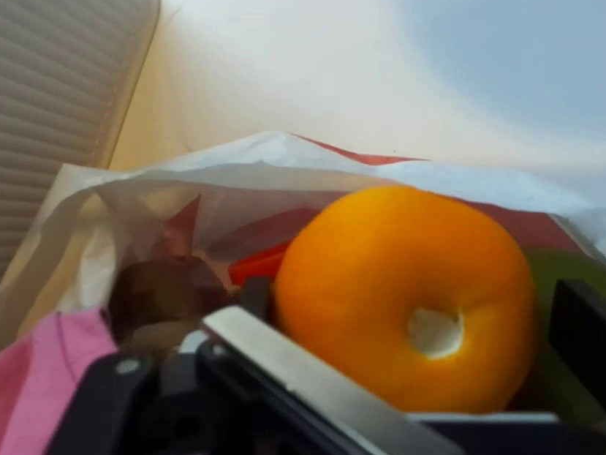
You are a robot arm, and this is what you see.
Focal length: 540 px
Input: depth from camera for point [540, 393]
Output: 16.0 centimetres
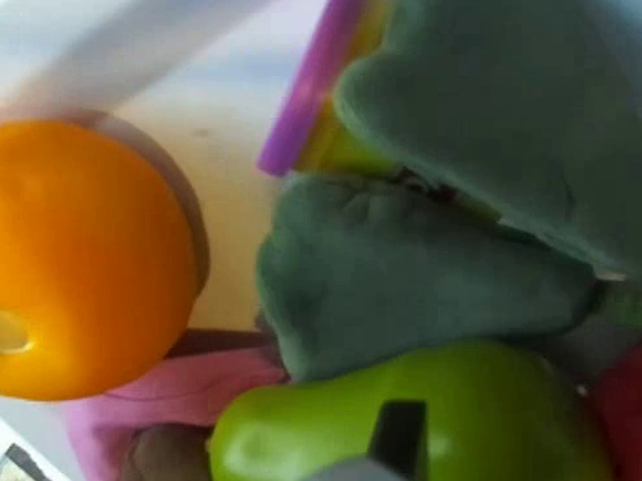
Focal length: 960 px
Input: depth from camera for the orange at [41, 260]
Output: 24.6 centimetres
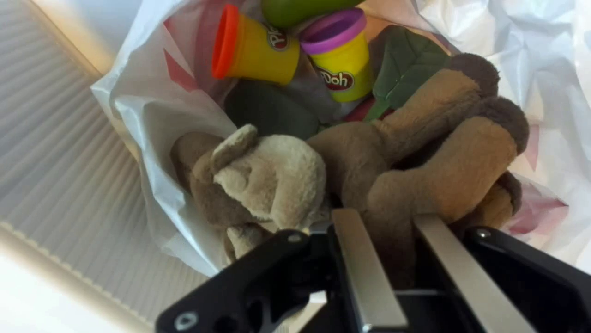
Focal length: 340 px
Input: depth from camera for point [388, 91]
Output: 24.3 centimetres
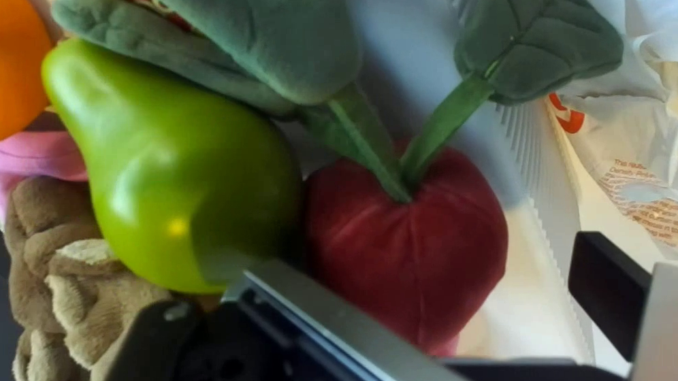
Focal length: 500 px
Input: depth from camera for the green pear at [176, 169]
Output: 13.2 centimetres
